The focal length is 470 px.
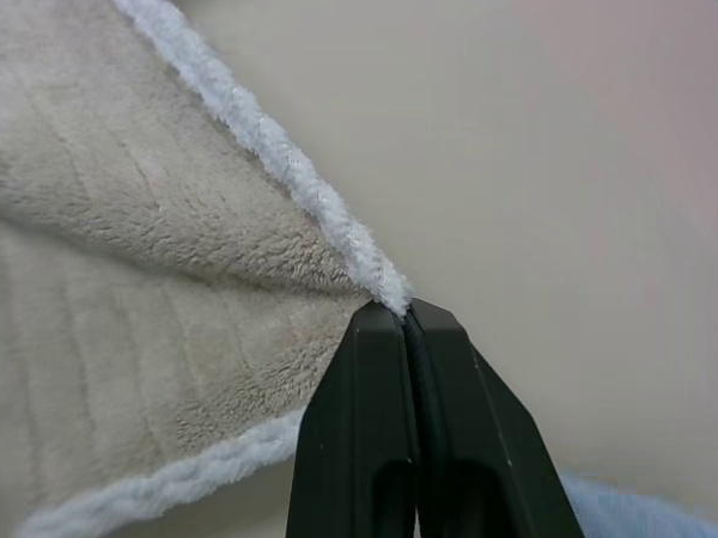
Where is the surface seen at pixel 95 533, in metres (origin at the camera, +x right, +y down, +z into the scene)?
(-0.054, 0.054, 0.094)

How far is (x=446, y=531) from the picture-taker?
0.063 meters

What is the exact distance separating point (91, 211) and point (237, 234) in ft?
0.119

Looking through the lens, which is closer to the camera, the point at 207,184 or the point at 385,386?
the point at 385,386

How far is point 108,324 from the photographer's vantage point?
0.352ft

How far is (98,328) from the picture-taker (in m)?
0.107

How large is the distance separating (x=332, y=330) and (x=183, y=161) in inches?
2.10

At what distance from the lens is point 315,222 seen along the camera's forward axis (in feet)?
0.343

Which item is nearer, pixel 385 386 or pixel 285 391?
pixel 385 386

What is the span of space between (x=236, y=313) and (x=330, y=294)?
0.021m

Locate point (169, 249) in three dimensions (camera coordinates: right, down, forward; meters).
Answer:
(-0.043, -0.004, 0.105)

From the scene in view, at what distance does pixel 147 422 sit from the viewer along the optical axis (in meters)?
0.098

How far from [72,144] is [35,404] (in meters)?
0.062

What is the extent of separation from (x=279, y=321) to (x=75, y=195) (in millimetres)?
57

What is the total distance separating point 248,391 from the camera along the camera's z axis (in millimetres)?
98

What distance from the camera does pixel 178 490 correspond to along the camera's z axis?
94mm

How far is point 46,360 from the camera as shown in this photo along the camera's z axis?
0.346ft

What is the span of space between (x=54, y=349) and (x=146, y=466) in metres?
0.037

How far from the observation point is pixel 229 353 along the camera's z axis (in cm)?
10.1

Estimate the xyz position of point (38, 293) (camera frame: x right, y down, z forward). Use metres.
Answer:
(-0.076, 0.006, 0.109)

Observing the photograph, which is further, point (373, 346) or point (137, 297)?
point (137, 297)
